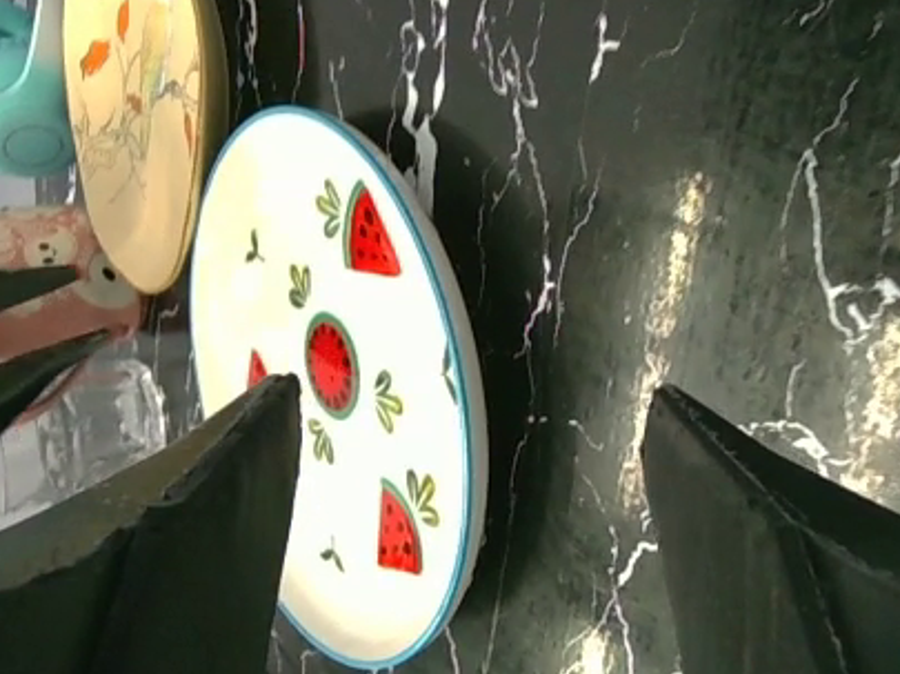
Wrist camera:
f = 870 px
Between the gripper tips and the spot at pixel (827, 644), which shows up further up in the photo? The gripper tips
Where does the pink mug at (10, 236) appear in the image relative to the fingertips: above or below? Above
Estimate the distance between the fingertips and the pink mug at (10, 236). Around 40.3 centimeters
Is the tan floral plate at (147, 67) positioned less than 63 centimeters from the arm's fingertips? Yes
